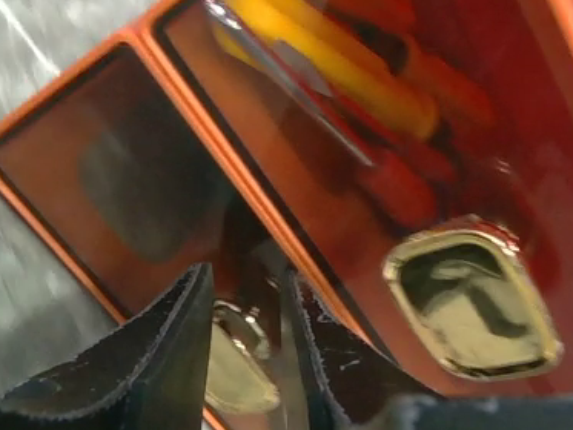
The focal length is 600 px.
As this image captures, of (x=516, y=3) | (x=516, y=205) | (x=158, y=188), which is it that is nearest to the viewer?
(x=516, y=3)

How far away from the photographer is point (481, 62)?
0.12m

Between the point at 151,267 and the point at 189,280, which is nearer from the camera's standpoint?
the point at 189,280

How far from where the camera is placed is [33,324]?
6.58 inches

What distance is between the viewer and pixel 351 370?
85mm

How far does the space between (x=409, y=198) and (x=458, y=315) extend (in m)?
0.03

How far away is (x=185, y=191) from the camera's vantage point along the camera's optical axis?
15.8 cm

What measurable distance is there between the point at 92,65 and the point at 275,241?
63 millimetres

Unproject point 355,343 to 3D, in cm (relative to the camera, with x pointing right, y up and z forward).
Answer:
(1.1, -2.0, 9.6)

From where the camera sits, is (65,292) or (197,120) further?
(65,292)

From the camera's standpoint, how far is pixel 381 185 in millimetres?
143

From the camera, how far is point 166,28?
5.32 inches

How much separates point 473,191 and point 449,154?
11mm

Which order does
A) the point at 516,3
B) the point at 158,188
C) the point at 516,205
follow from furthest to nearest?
the point at 158,188
the point at 516,205
the point at 516,3

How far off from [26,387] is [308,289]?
0.08m

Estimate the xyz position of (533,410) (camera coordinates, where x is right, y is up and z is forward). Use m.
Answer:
(0.014, -0.011, 0.034)

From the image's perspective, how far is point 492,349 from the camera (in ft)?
0.49

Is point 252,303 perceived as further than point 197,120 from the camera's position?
Yes

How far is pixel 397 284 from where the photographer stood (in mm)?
146

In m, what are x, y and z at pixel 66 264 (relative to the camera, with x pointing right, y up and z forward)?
(-0.066, -0.015, 0.180)

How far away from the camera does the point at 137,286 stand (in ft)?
0.59

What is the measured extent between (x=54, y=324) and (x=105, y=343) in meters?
0.09

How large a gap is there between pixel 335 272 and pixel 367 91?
0.05m
